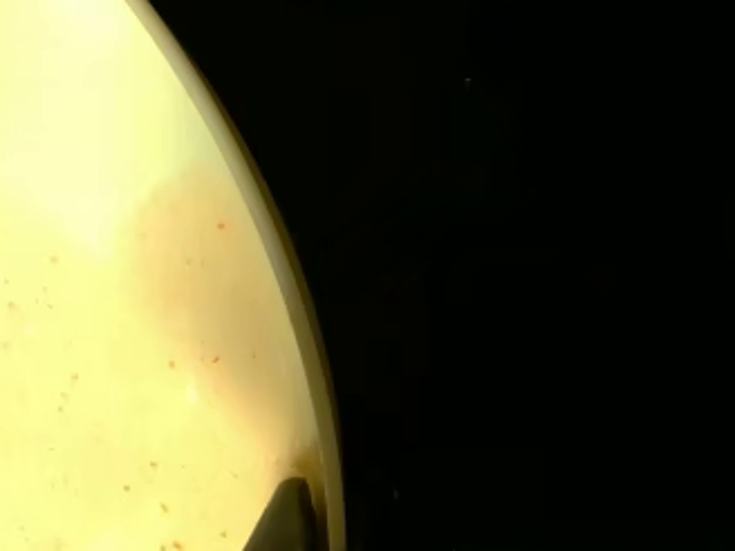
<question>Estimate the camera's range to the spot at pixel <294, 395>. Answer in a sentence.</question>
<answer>I'd estimate 9.6 centimeters.</answer>
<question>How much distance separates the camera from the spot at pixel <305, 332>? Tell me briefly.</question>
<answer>Roughly 9.3 centimeters.</answer>
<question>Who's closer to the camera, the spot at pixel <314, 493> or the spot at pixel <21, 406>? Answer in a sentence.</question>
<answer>The spot at pixel <314, 493> is nearer.</answer>
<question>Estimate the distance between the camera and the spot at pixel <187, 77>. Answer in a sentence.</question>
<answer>The depth is 8.8 centimeters.</answer>
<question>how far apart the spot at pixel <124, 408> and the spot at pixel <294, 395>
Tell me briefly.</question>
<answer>2.8 centimeters or so.</answer>
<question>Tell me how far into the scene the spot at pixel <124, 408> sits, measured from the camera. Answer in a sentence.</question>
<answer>The camera is 10.5 centimeters from the spot at pixel <124, 408>.</answer>
